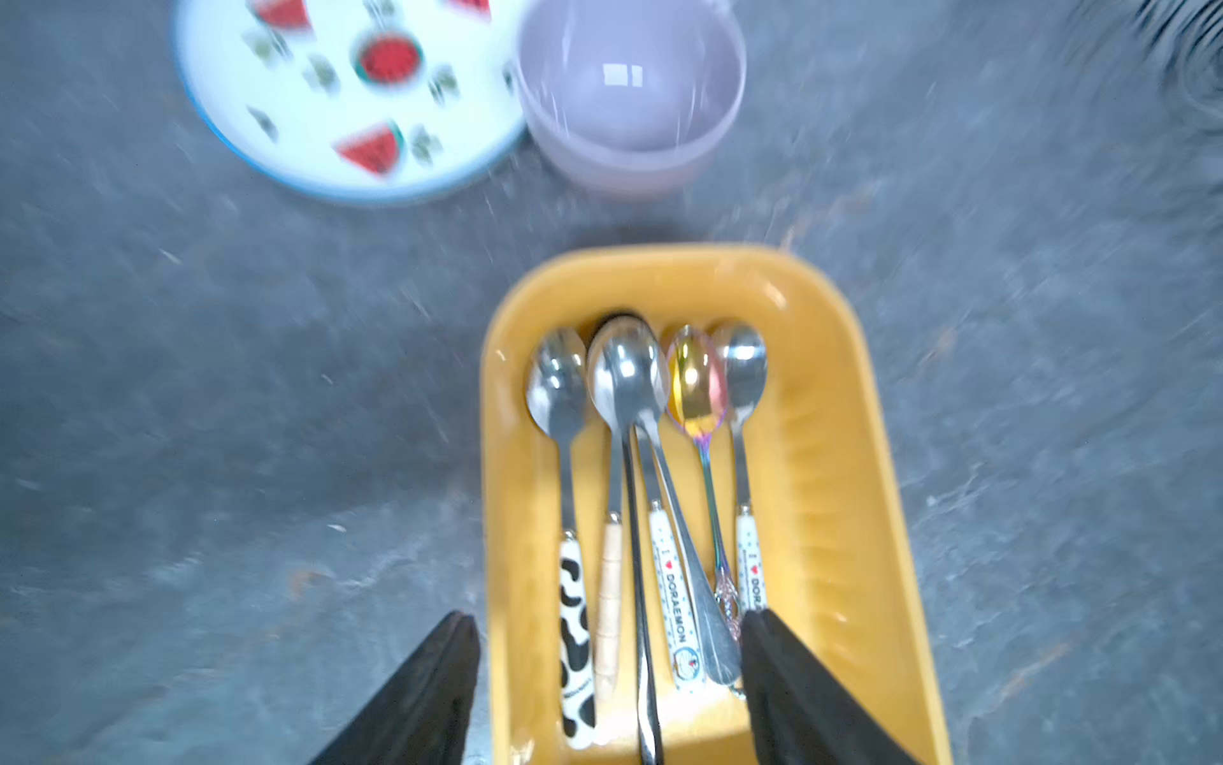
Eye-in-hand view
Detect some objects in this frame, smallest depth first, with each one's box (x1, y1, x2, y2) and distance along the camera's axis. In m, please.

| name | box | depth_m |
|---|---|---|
| metal spoon | [635, 425, 706, 692] | 0.205 |
| metal spoon | [594, 434, 624, 705] | 0.205 |
| yellow plastic tray | [481, 245, 952, 765] | 0.209 |
| metal spoon | [526, 328, 596, 749] | 0.217 |
| metal spoon | [589, 317, 741, 685] | 0.219 |
| metal spoon | [667, 325, 740, 639] | 0.228 |
| metal spoon | [713, 323, 768, 610] | 0.234 |
| purple bowl | [517, 0, 746, 199] | 0.257 |

